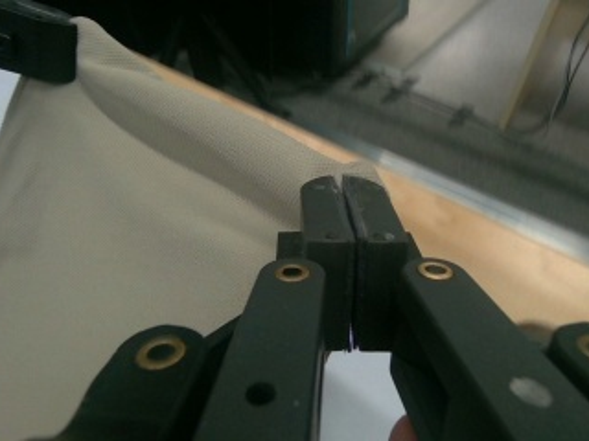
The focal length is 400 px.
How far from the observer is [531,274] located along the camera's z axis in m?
0.263

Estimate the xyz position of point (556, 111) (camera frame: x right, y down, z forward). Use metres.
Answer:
(0.806, -0.337, 1.188)

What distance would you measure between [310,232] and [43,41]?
0.450 feet

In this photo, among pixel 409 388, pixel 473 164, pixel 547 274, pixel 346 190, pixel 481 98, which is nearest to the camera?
pixel 409 388

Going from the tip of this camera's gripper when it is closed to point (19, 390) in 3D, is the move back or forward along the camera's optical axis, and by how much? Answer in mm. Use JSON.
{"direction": "forward", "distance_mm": 95}

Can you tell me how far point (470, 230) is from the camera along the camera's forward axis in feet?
0.950

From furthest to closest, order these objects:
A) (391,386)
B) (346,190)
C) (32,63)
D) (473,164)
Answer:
(473,164), (391,386), (32,63), (346,190)

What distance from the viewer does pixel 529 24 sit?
185.4cm

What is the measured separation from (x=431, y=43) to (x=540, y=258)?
5.933 ft

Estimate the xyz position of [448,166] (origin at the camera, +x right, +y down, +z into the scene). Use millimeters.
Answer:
(506, -179, 1294)

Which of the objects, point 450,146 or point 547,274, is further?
point 450,146

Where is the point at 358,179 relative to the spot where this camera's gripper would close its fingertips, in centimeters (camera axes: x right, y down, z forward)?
(0.5, -1.8, 0.0)

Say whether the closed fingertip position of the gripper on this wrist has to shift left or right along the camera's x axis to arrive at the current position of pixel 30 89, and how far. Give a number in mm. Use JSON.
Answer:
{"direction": "left", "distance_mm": 132}

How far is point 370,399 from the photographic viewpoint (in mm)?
201

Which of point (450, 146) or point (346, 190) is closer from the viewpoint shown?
point (346, 190)

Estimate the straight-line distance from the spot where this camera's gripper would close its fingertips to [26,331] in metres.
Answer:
0.191

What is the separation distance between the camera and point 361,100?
5.090 ft

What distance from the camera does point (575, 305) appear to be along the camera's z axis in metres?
0.247

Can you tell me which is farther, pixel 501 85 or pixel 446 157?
pixel 501 85

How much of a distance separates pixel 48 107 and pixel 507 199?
125.9 centimetres

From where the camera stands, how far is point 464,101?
1502 mm

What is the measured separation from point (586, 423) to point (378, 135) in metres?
1.436

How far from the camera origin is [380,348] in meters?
0.082

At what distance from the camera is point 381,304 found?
80 mm

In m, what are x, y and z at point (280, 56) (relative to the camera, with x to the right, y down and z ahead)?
(-0.052, -0.639, 1.551)

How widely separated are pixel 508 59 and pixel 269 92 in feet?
3.404
